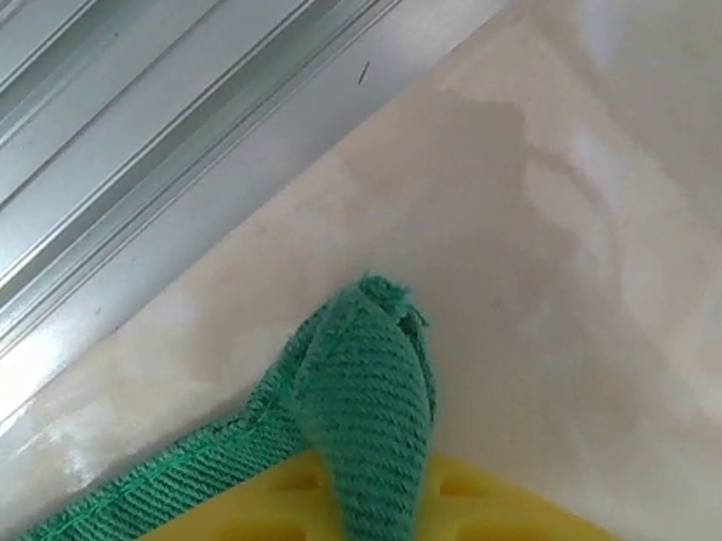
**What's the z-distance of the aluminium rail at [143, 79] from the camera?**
Close to 10.8 cm.

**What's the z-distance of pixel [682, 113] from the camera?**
Close to 8.9 cm.

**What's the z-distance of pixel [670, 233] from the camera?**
Close to 9.1 cm.

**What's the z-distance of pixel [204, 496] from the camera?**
Close to 9.8 cm.

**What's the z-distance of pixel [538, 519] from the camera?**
Close to 7.3 cm.

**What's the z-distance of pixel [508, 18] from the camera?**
Close to 9.0 cm.

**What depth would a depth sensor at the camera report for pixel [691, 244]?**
I'd say 9.1 cm.

